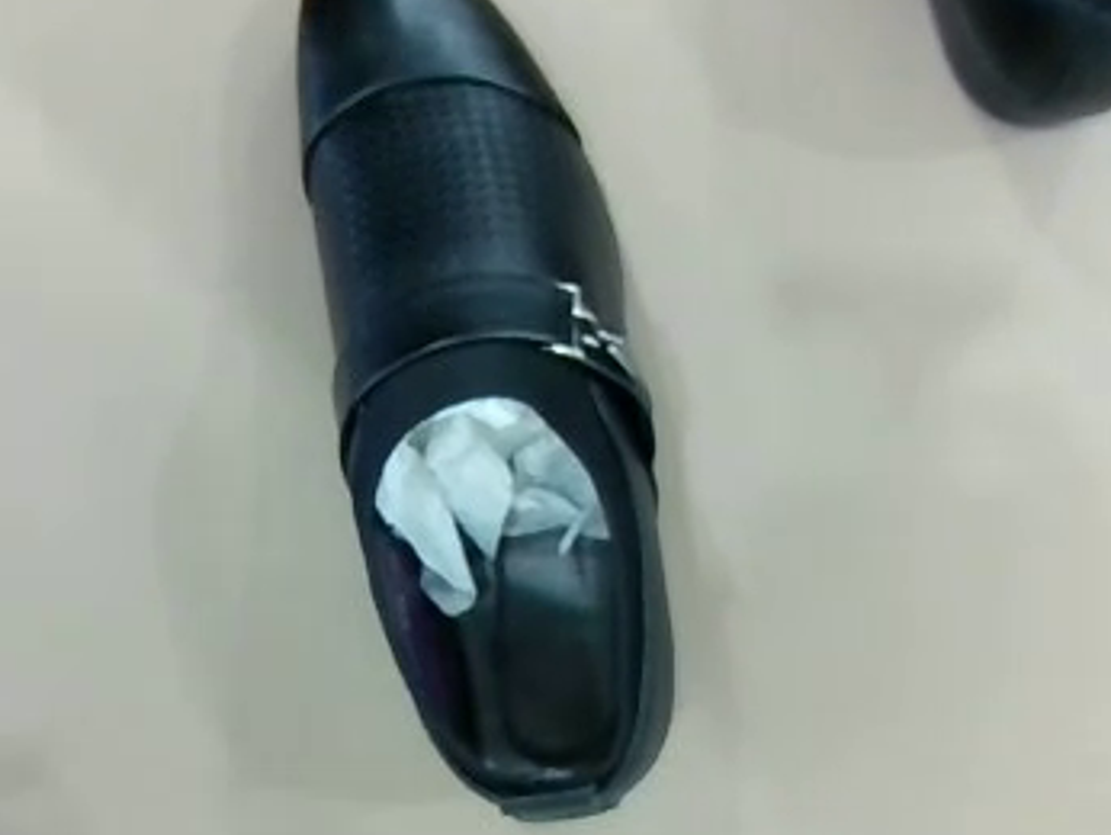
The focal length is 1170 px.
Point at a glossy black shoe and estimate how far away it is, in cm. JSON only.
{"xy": [454, 194], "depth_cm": 30.3}
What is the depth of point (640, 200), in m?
0.353
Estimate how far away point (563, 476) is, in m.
0.279
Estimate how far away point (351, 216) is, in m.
0.316
